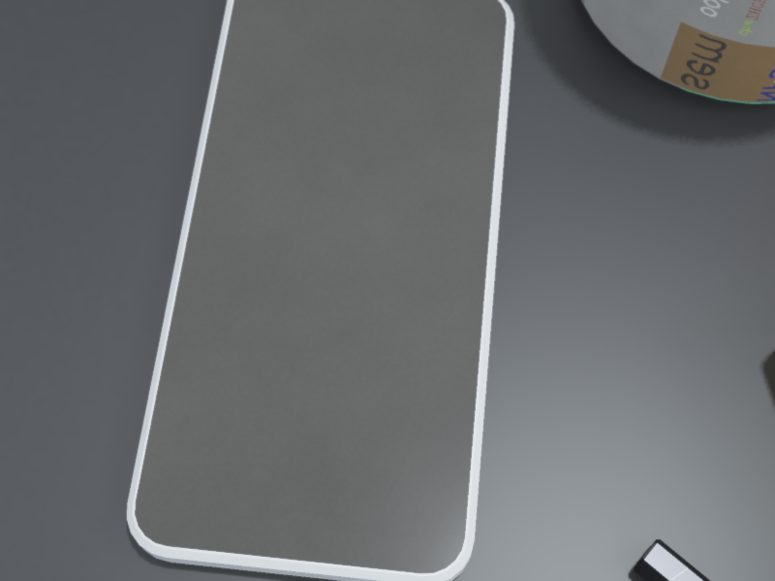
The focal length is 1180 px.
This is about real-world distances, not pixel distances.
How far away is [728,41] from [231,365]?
0.442 feet

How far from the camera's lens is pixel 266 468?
25.0cm

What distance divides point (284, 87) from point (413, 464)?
0.327ft

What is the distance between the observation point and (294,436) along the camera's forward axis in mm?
253

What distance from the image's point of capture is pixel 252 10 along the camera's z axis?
0.979ft

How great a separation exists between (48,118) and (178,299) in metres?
0.066

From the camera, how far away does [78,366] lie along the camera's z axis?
0.268m

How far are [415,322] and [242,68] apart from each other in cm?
8.0

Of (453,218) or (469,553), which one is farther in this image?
(453,218)

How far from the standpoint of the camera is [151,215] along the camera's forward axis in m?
0.284

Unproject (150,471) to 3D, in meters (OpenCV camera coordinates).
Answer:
(-0.050, 0.038, 0.250)

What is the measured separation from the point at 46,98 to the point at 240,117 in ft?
0.172

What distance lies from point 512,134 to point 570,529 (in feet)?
0.325

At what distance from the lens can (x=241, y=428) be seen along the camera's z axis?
25.4cm

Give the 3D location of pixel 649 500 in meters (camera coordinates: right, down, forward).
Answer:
(0.057, 0.045, 0.256)

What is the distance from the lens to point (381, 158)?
0.281 metres

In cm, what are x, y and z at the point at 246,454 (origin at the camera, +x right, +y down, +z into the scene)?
(-3.0, 3.5, 25.1)

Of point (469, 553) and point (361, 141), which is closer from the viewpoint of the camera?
point (469, 553)

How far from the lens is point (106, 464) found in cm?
25.9

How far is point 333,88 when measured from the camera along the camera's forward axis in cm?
28.9
